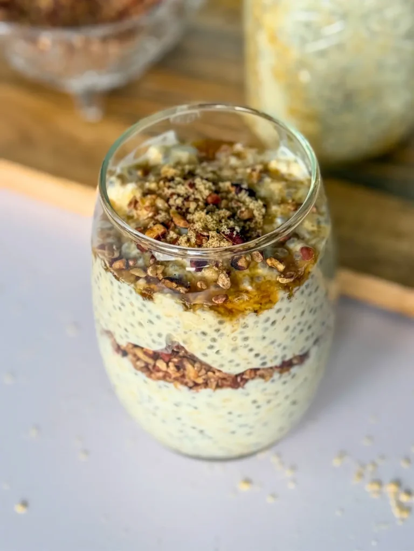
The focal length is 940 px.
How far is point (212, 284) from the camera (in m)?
0.285
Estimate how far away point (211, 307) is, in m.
0.285
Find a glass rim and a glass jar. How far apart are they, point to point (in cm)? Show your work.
Glass rim: pixel (219, 250), depth ≈ 27.7 cm
Glass jar: pixel (219, 299), depth ≈ 28.3 cm
Gap across the image ≈ 1.5 cm
Depth gap = 28.3 − 27.7 = 0.6 cm
Distance = √(gap across the image² + depth gap²) = √(1.5² + 0.6²) = 1.6 cm
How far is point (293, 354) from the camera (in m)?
0.309
